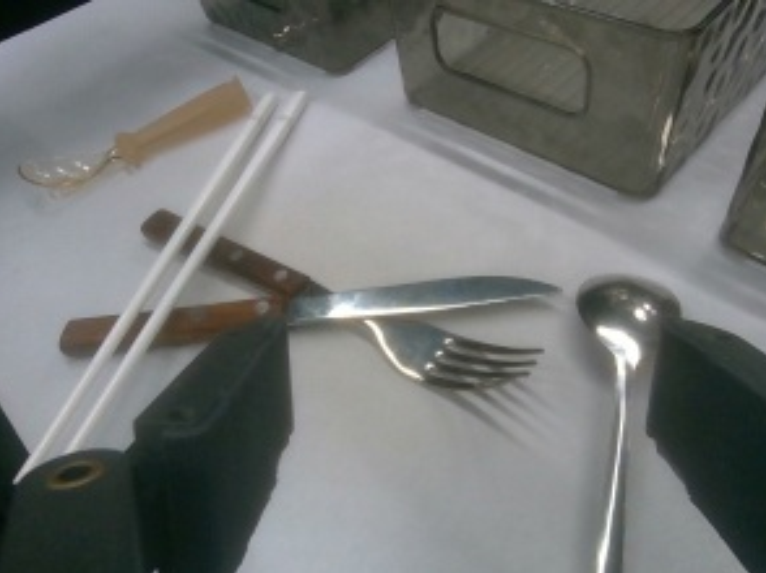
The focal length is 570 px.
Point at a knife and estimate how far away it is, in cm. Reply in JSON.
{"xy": [194, 321], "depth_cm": 22.8}
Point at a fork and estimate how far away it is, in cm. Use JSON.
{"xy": [441, 358], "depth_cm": 21.1}
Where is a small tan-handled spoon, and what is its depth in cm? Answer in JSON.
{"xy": [217, 108], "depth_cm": 32.3}
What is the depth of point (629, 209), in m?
0.248
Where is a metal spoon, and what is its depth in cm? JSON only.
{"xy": [624, 306], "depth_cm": 21.3}
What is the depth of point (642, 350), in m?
0.201
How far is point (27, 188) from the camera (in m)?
0.317
